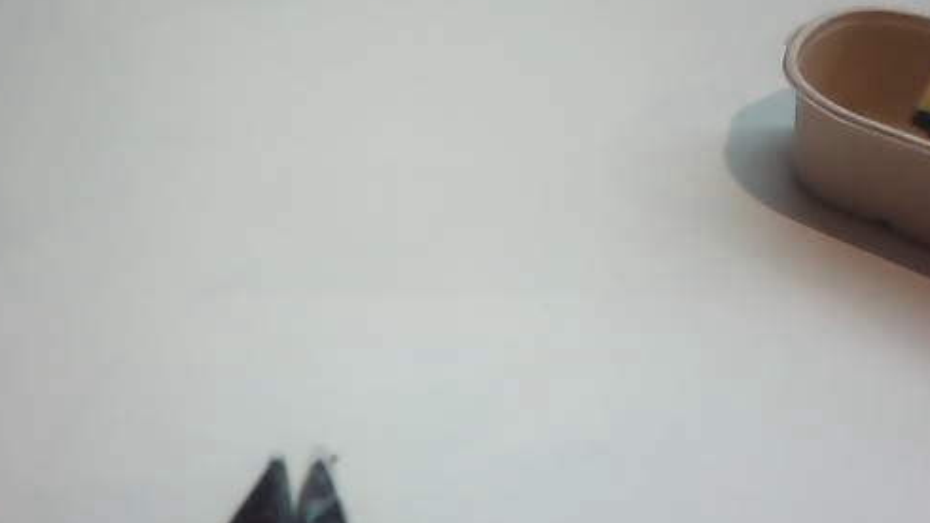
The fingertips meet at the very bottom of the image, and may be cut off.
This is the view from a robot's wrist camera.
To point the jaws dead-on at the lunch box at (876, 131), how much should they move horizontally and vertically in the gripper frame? 17.9 centimeters to the right, 6.0 centimeters down
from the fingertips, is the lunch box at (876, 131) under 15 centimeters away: nope
